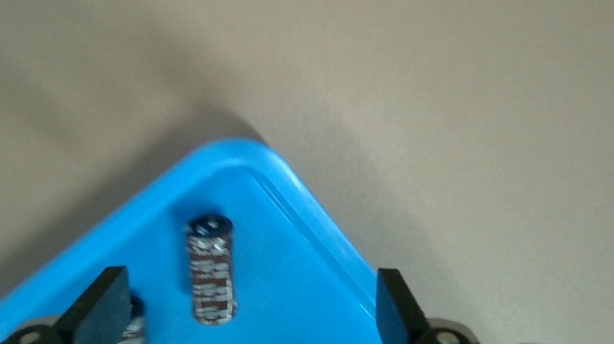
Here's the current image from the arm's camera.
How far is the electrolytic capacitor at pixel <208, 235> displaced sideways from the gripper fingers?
Left 0.031 meters

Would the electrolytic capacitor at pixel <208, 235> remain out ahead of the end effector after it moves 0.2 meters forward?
No

